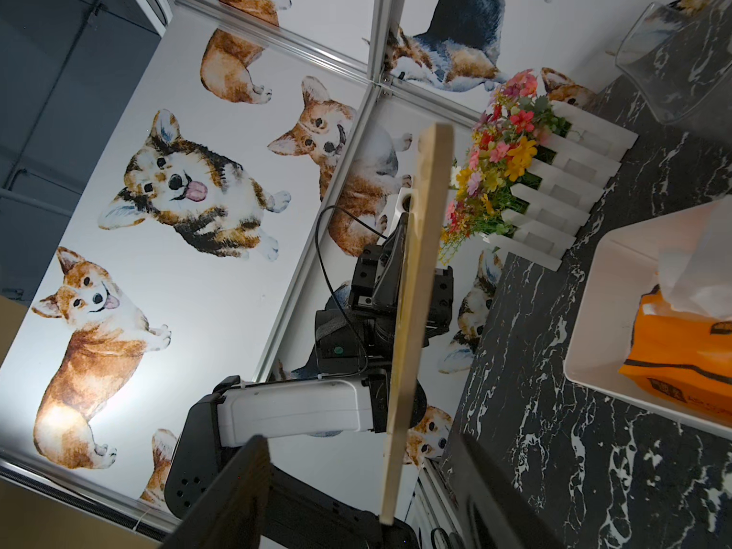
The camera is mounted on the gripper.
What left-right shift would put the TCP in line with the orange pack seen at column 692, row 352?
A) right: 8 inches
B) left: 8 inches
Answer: A
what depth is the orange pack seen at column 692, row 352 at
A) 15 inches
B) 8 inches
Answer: B
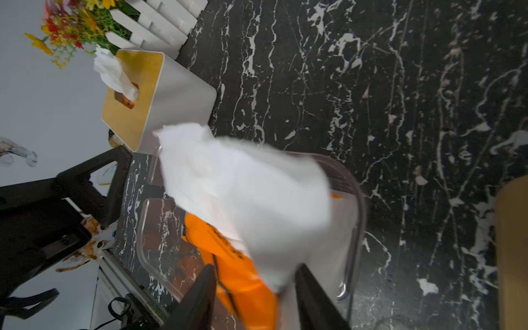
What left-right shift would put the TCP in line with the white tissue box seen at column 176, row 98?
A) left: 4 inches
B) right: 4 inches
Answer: A
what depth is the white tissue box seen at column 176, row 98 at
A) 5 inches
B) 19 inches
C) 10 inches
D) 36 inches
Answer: C
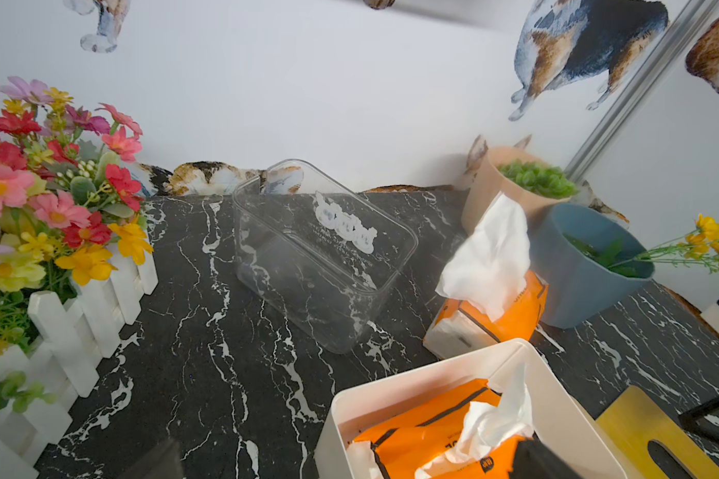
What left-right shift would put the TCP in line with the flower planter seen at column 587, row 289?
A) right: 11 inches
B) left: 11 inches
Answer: A
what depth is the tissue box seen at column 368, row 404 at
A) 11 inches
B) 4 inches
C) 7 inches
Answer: A
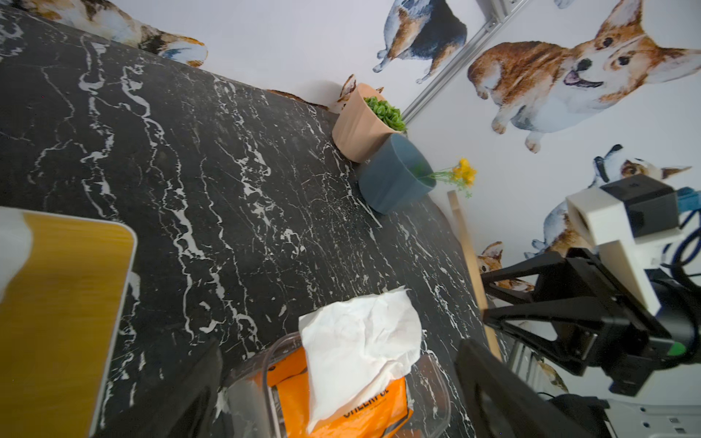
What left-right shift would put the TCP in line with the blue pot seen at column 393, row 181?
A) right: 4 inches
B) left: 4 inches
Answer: A
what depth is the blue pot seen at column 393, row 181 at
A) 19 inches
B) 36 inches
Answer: A
